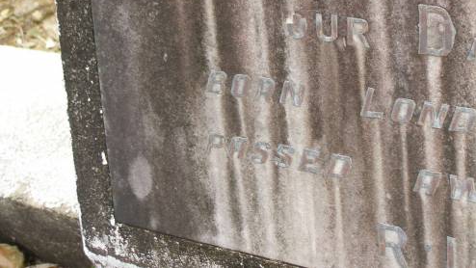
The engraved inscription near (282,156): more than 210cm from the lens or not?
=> Nope
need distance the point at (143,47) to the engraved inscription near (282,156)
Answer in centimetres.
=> 13.5cm
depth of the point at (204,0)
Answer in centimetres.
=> 91.1cm
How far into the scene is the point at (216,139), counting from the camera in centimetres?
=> 95.4cm
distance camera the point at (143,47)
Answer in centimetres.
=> 96.2cm
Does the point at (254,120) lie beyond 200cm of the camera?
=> Nope
